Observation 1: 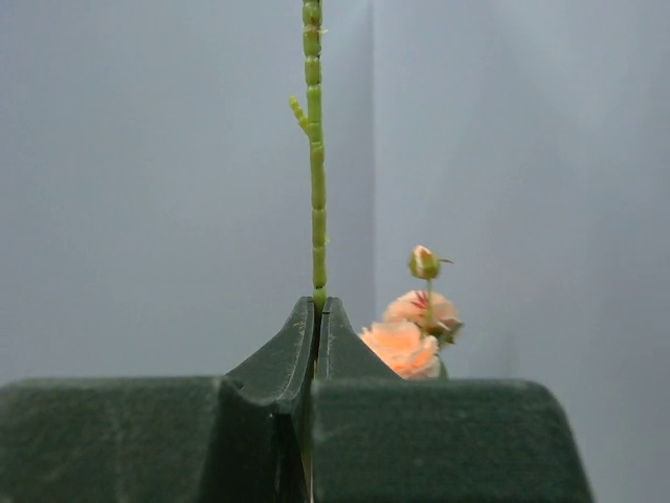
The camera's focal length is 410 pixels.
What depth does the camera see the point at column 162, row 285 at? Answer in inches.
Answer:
About 22 inches
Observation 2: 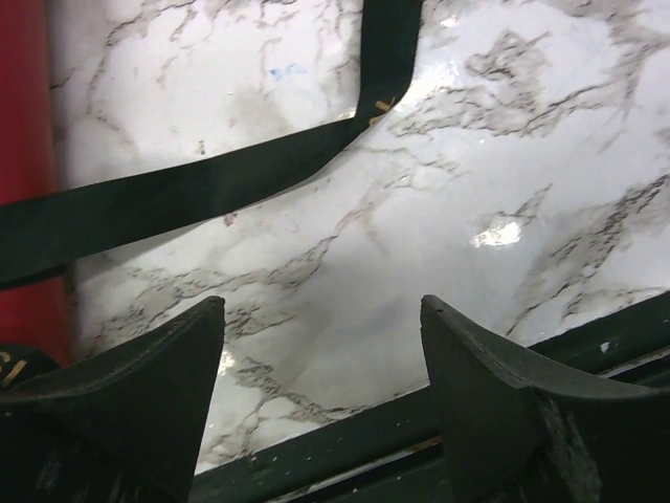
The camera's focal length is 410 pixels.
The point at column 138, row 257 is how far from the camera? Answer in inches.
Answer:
About 7 inches
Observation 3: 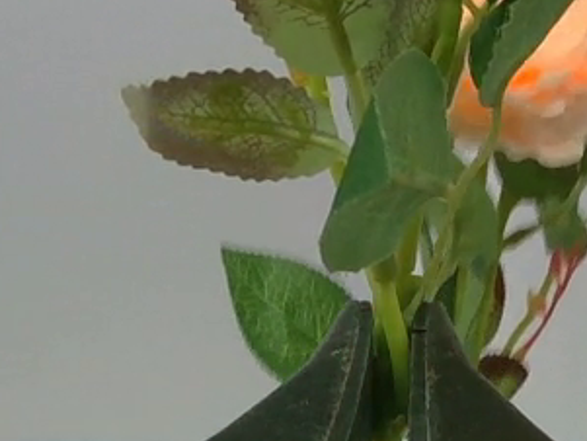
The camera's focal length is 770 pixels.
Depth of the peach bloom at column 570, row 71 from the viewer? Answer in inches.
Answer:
About 7 inches
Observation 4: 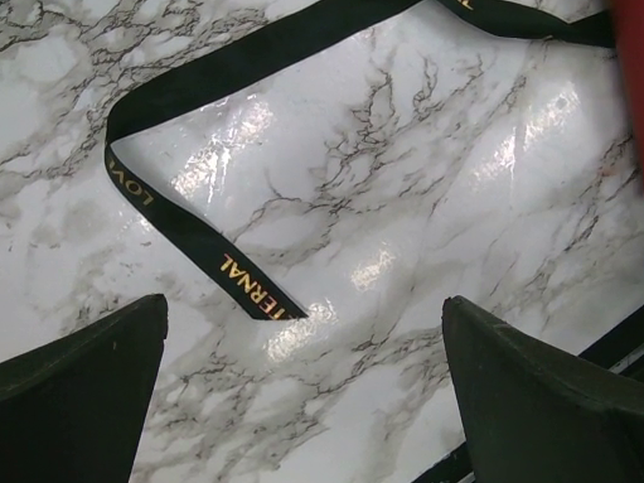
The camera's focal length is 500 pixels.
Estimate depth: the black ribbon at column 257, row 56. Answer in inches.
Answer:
About 11 inches
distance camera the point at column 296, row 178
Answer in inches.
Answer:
About 12 inches
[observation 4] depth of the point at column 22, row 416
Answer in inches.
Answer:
About 3 inches
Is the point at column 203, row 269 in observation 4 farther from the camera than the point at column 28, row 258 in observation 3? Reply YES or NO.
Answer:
NO
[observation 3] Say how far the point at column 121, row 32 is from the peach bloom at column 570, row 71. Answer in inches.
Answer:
About 13 inches
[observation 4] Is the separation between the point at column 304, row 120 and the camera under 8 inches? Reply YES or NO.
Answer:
NO
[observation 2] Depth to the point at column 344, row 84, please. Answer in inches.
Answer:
About 7 inches
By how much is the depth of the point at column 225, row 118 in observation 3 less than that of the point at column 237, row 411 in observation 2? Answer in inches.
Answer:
4 inches
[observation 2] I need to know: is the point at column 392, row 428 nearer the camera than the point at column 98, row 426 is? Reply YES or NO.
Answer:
NO
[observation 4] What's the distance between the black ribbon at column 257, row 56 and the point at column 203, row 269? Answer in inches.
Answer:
About 5 inches
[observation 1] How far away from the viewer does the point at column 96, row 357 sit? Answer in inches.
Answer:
About 22 inches
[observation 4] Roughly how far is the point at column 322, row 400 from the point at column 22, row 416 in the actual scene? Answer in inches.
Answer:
About 10 inches
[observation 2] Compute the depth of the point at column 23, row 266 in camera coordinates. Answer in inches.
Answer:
About 5 inches
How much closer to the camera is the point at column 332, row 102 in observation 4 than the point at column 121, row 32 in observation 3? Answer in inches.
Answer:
6 inches
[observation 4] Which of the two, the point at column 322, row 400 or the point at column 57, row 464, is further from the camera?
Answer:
The point at column 322, row 400
